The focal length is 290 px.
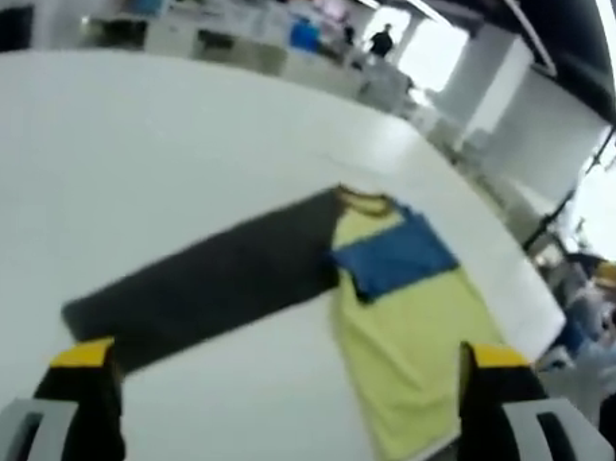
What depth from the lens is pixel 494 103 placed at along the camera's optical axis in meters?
3.553

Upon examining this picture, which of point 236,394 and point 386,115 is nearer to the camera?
point 236,394

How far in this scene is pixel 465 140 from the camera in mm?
3648

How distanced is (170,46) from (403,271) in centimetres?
227.2

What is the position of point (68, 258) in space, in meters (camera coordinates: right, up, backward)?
(-0.249, -0.031, -0.222)

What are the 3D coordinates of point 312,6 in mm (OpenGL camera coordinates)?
(184, 4819, -4808)

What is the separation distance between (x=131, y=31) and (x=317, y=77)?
9.630 ft

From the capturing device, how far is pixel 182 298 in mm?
259

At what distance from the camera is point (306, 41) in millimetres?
2142

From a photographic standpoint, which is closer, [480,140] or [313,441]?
[313,441]

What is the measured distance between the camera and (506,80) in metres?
3.257

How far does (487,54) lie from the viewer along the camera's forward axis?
3284 millimetres

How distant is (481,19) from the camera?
338.7cm

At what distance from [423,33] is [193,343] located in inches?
260.58

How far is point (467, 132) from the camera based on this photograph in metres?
3.786

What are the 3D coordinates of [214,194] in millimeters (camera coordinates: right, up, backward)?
(-130, 50, -388)

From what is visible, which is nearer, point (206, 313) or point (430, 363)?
point (206, 313)

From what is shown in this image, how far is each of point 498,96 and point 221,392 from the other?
5.056 metres

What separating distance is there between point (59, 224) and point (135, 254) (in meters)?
0.109

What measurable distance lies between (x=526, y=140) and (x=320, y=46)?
3.803 metres

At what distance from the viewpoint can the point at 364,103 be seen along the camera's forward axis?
257.2 cm

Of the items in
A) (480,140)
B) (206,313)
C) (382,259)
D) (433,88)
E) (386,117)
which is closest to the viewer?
(206,313)

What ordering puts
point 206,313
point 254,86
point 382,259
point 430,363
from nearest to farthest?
point 206,313
point 430,363
point 382,259
point 254,86
